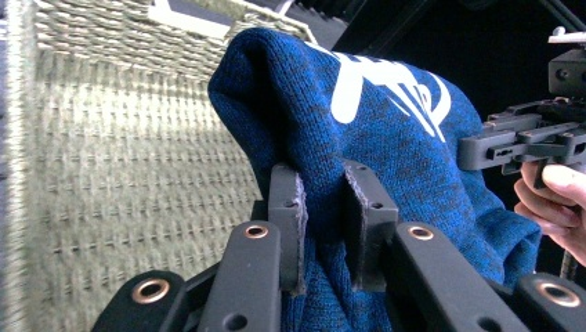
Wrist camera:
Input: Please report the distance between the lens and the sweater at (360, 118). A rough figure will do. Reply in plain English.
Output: The camera is separated from the sweater at (360, 118) by 5 in.
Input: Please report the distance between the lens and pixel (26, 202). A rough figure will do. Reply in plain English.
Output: The camera is separated from pixel (26, 202) by 5 in.
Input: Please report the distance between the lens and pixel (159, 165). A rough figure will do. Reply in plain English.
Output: The camera is separated from pixel (159, 165) by 11 in.
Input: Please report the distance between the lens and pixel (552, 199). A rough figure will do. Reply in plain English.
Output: The camera is separated from pixel (552, 199) by 10 in.
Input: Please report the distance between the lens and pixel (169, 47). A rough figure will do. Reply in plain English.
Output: The camera is separated from pixel (169, 47) by 13 in.
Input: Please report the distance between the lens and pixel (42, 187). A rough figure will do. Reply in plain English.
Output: The camera is separated from pixel (42, 187) by 9 in.
